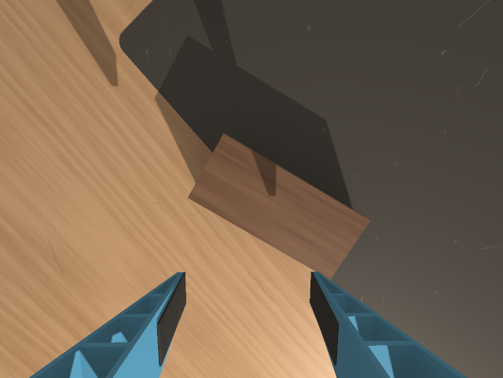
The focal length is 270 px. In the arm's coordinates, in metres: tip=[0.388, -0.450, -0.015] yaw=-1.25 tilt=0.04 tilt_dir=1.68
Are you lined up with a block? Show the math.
Block: pixel (277, 207)
Going straight down, the gripper lands at: (251, 247)
Gap right in the image: about 0.016 m
Gap up in the image: about 0.035 m
Image right, in the arm's axes = (cos(yaw), sin(yaw)) = (cos(-1.25), sin(-1.25)) = (0.315, -0.949)
Image up, in the arm's axes = (-sin(yaw), cos(yaw)) = (0.949, 0.315)
Move = gap right * image right + gap up * image up = 0.016 * (0.315, -0.949) + 0.035 * (0.949, 0.315) = (0.038, -0.004) m
Goal = tip + move = (0.388, -0.450) + (0.038, -0.004) = (0.426, -0.454) m
Distance to move = sqrt(0.038^2 + (-0.004)^2) = 0.038 m
Lined up (within 0.02 m)? 0.038 >= 0.02, so no
